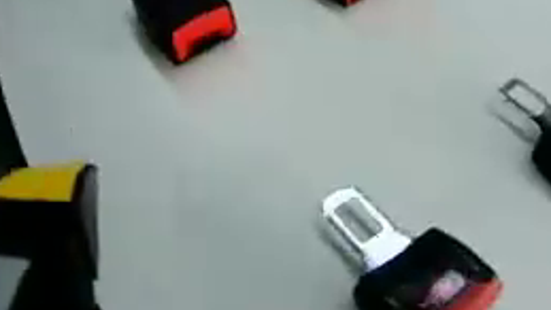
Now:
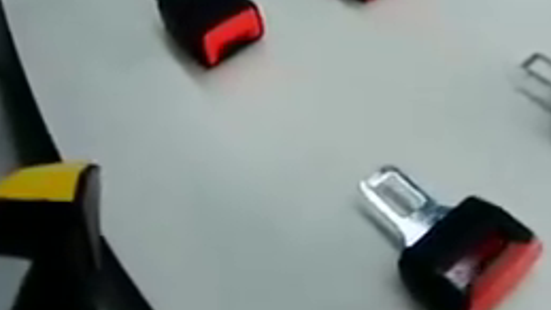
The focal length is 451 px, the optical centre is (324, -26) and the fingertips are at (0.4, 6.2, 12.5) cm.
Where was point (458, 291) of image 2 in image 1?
out of view
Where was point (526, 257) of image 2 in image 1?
[485, 296]
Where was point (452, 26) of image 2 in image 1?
[431, 41]
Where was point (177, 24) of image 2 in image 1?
[149, 15]
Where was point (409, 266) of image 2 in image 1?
[365, 294]
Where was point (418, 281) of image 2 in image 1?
out of view
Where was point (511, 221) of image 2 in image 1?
[471, 257]
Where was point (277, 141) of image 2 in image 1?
[243, 150]
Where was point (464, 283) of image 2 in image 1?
out of view
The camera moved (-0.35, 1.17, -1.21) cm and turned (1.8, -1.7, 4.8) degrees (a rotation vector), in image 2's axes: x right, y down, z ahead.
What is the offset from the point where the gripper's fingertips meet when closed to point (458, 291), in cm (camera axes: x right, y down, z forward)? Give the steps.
Match in image 1: out of view, so can't triangulate
Estimated depth ≈ 13.5 cm
Right of the camera ≈ 5.1 cm
Down from the camera ≈ 12.2 cm
Offset = (right, down, depth) - fingertips = (5.1, 12.2, 13.5) - (0.4, 6.2, 12.5) = (4.7, 6.0, 1.0) cm
Between the fingers? no
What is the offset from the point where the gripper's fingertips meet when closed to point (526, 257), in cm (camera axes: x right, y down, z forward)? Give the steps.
Match in image 1: (485, 296)
Lens distortion: too large to triangulate
Estimated depth ≈ 14.4 cm
Right of the camera ≈ 8.3 cm
Down from the camera ≈ 11.6 cm
Offset = (right, down, depth) - fingertips = (8.3, 11.6, 14.4) - (0.4, 6.2, 12.5) = (7.9, 5.4, 1.9) cm
Between the fingers? no
